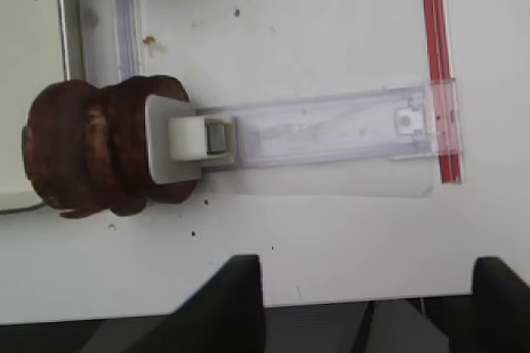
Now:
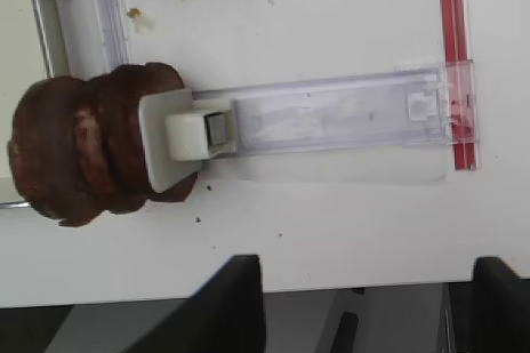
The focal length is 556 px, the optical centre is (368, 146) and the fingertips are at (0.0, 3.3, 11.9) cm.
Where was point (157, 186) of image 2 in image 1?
[156, 178]
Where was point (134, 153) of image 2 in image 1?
[137, 147]
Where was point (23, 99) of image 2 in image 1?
[42, 93]
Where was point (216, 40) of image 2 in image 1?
[221, 63]
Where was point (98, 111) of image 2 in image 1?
[108, 111]
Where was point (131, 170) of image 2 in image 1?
[133, 163]
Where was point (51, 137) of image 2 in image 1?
[63, 128]
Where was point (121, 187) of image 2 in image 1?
[124, 188]
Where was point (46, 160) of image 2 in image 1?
[55, 148]
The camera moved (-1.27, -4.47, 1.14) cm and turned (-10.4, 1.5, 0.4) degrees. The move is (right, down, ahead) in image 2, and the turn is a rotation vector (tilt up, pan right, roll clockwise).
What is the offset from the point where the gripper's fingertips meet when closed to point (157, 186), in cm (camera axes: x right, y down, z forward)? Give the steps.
In image 1: (156, 178)
Lens distortion: small
With the camera's turn undone = (156, 178) rotated by (10.4, -1.5, -0.4) degrees = (138, 78)
Disparity in y = 78 - 186 = -108 px
Pixels from centre = 78 - 146 = -68 px
Depth = (focal length * move down - pixels from centre * move ahead) / disparity = (556 * (-4.47) - (-68) * 1.14) / (-108) = (-2485.32 - (-77.52)) / (-108) = -2407.8 / (-108) = 22.3 cm
Right of the camera = (x - centre x) * depth / focal length = (157 - 368) * 22.3 / 556 = -8.5 cm
Down from the camera = (y - centre y) * depth / focal length = (186 - 146) * 22.3 / 556 = 1.6 cm
From the fingertips = (right, down, depth) - fingertips = (-8.5, 1.6, 22.3) - (0.0, 3.3, 11.9) = (-8.5, -1.7, 10.4) cm
If I closed now, would that point be between the fingertips? no
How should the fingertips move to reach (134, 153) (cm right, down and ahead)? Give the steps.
In image 1: (137, 147)
Lens distortion: small
With the camera's turn undone = (137, 147) rotated by (10.4, -1.5, -0.4) degrees = (115, 46)
Disparity in y = 46 - 153 = -107 px
Pixels from centre = 46 - 146 = -100 px
Depth = (focal length * move down - pixels from centre * move ahead) / disparity = (556 * (-4.47) - (-100) * 1.14) / (-107) = (-2485.32 - (-114)) / (-107) = -2371.32 / (-107) = 22.2 cm
Right of the camera = (x - centre x) * depth / focal length = (134 - 368) * 22.2 / 556 = -9.3 cm
Down from the camera = (y - centre y) * depth / focal length = (153 - 146) * 22.2 / 556 = 0.3 cm
From the fingertips = (right, down, depth) - fingertips = (-9.3, 0.3, 22.2) - (0.0, 3.3, 11.9) = (-9.3, -3.0, 10.3) cm
If I closed now, would that point be between the fingertips? no
